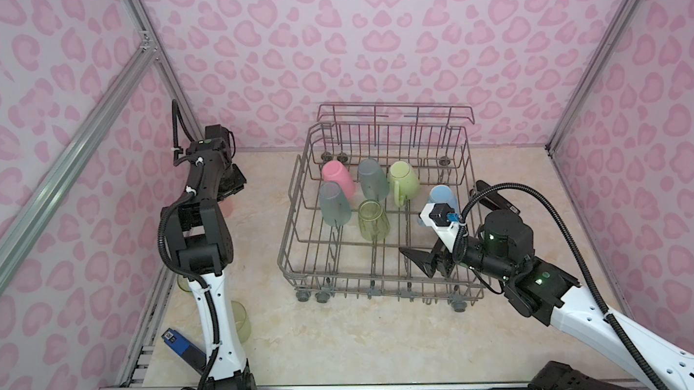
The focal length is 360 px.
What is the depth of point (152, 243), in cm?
98.4
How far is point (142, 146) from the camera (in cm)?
93.9
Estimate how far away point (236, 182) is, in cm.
96.1
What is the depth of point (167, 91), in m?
1.045
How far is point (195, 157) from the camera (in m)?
0.747
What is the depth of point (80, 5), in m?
0.737
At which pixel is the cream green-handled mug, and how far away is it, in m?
(404, 180), 0.970 m
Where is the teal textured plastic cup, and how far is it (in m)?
(374, 184), 1.011 m
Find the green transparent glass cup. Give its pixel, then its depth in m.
(372, 220), 0.909 m
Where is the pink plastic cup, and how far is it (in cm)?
(334, 171), 98.2 cm
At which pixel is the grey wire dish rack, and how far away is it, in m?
(363, 181), 1.017 m
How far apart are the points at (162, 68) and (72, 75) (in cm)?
28.9
